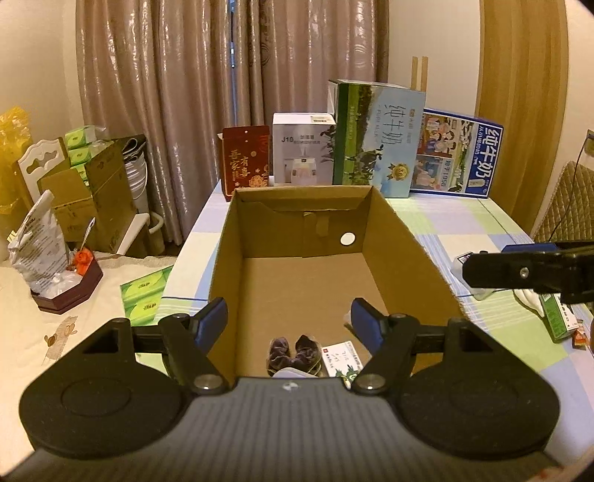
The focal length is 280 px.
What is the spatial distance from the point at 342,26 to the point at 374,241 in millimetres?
1372

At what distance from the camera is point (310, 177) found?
2.043 feet

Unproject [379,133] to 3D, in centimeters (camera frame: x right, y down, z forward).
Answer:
(19.8, -22.6, 56.3)

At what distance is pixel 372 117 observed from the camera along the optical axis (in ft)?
1.78

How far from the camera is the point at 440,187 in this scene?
2.206 feet

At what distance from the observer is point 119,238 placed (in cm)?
105.6

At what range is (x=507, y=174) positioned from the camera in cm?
73.7

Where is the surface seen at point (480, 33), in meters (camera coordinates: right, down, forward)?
(0.559, -0.593, 0.499)

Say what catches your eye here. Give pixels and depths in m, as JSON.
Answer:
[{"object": "cardboard box", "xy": [404, 237], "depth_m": 0.317}]

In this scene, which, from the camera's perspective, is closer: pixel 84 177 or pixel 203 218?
pixel 203 218

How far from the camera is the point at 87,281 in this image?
729 mm

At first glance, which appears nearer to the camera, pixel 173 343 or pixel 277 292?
pixel 173 343

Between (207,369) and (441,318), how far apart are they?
0.24 m

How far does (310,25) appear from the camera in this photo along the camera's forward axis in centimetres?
111.3

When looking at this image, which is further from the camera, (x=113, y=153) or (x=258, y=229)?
(x=113, y=153)

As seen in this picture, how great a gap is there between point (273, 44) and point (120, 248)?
4.043 ft

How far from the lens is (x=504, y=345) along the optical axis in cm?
29.2

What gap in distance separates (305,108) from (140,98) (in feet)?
3.06
